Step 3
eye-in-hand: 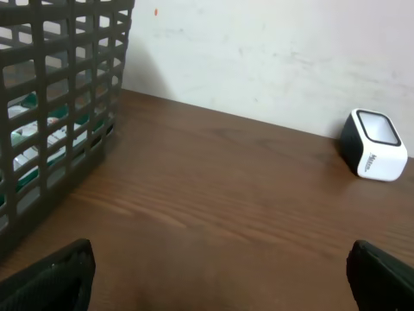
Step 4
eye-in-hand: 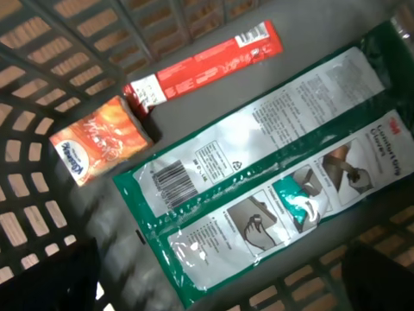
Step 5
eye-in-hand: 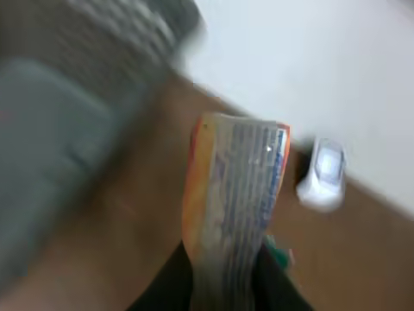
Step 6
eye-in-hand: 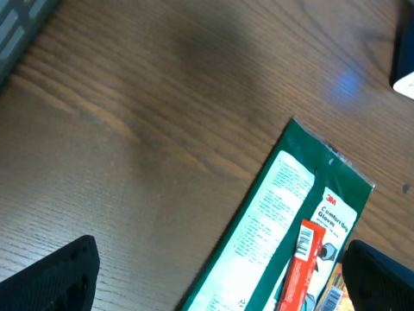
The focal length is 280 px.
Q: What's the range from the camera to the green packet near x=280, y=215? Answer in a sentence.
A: Measured from the camera, the green packet near x=280, y=215 is 28.9 centimeters away.
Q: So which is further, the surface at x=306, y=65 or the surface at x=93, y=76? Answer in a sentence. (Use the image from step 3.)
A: Between the surface at x=306, y=65 and the surface at x=93, y=76, the object deeper in the scene is the surface at x=306, y=65.
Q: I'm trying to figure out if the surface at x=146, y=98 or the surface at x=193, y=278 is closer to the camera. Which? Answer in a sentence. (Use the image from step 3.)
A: Between the surface at x=146, y=98 and the surface at x=193, y=278, the one more in the foreground is the surface at x=193, y=278.
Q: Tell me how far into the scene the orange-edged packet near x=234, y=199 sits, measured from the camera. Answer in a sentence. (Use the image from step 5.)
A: The camera sees the orange-edged packet near x=234, y=199 at a depth of 7.3 centimeters.
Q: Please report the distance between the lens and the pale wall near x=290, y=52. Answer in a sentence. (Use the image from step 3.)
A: The pale wall near x=290, y=52 sits 54.7 centimeters from the camera.
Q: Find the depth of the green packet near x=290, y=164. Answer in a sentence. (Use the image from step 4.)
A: The green packet near x=290, y=164 is at a depth of 25.2 centimeters.
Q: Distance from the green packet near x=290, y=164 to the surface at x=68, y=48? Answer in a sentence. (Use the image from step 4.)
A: The green packet near x=290, y=164 lies at a distance from the surface at x=68, y=48 of about 19.7 centimeters.
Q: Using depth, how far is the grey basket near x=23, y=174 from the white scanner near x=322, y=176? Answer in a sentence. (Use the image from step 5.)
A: Going straight from the grey basket near x=23, y=174 to the white scanner near x=322, y=176 covers 54.3 centimeters.
